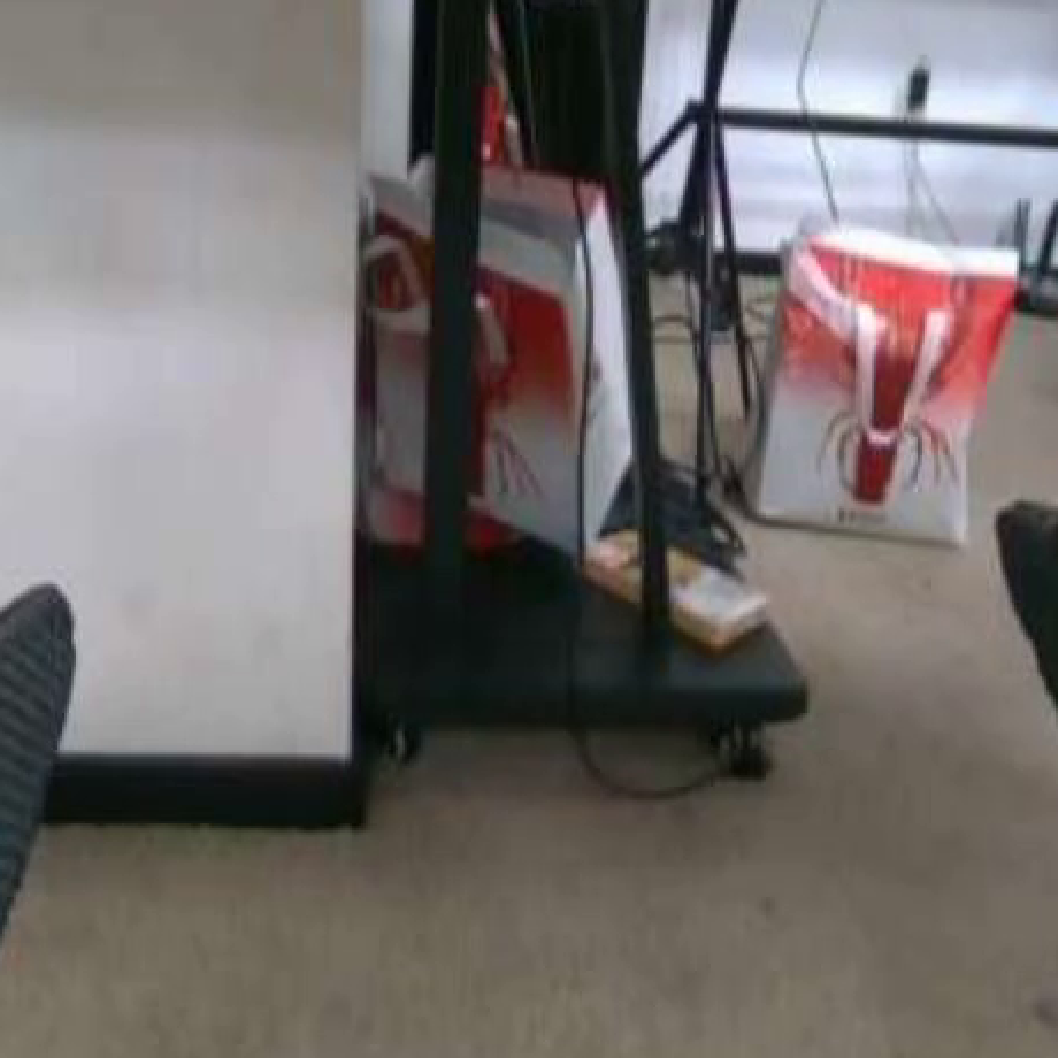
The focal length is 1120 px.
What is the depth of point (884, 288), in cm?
145.8
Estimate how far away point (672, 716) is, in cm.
100.9
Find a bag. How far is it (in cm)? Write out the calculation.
Location: (891, 327)
Edge pixels: (771, 366), (978, 399)
Apparent size = √((978 − 771)² + (399 − 366)²) = 210 px
Actual size ≈ 26.4 cm
Distance = focal length × actual size / apparent size = 1120 × 26.4 / 210 = 140.8 cm
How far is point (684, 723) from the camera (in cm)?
101.2
